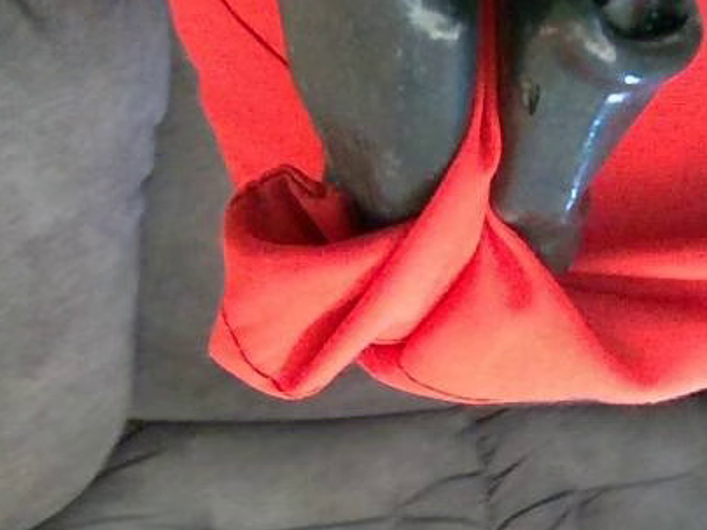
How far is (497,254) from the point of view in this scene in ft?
0.243

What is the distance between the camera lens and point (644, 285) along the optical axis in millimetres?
101

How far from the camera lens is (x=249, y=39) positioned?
105mm

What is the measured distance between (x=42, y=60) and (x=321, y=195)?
293mm

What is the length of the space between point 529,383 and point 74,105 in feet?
1.017

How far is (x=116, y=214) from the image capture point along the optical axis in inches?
16.82

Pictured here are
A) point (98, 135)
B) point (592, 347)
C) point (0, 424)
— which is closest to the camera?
point (592, 347)

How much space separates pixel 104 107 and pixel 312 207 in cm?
31.3

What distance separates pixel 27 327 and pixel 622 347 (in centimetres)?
41.8

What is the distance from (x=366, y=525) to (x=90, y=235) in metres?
0.578

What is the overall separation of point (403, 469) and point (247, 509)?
0.673 feet

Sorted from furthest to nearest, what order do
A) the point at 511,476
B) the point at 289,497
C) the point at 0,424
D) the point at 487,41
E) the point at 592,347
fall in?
the point at 511,476, the point at 289,497, the point at 0,424, the point at 592,347, the point at 487,41

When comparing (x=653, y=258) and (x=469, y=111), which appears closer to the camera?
(x=469, y=111)

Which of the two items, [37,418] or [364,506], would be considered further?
[364,506]

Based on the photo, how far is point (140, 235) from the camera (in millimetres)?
502

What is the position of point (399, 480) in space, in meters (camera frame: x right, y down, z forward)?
(0.061, 0.280, 0.875)

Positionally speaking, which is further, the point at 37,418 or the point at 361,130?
the point at 37,418

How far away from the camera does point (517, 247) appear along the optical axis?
73 millimetres

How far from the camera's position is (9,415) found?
503 mm

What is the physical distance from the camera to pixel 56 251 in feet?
1.308

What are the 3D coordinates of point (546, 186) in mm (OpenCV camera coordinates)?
(19, -8, 66)

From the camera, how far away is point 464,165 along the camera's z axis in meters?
0.064

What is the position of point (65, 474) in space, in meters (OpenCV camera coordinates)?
(-0.264, 0.195, 0.653)
